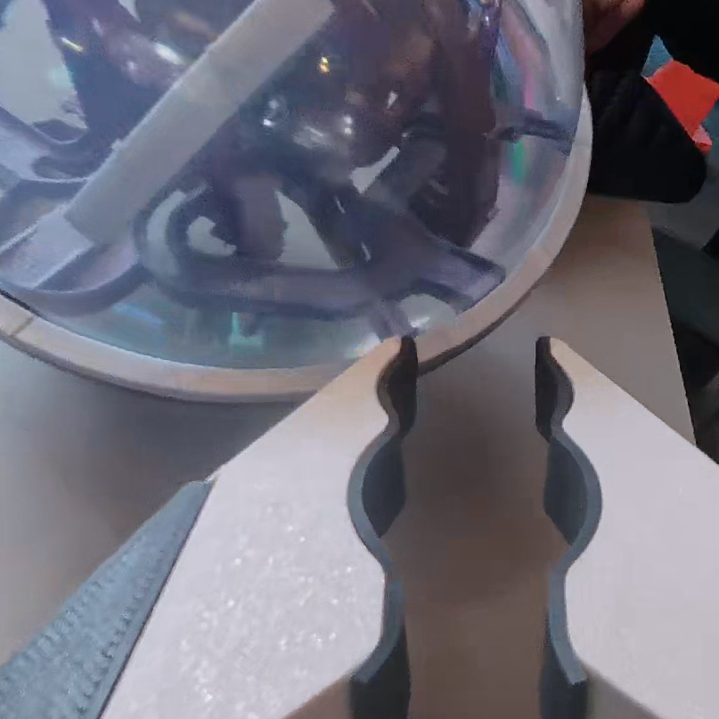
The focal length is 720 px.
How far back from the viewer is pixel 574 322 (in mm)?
298

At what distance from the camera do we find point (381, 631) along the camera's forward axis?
0.073 m

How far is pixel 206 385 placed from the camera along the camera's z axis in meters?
0.140

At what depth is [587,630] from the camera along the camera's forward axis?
0.070 meters

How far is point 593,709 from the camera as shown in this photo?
0.213 ft

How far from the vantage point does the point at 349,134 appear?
0.132m

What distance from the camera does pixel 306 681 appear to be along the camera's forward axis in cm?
6.9

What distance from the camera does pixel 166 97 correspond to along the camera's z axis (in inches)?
4.77

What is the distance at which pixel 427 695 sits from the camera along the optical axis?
178 millimetres
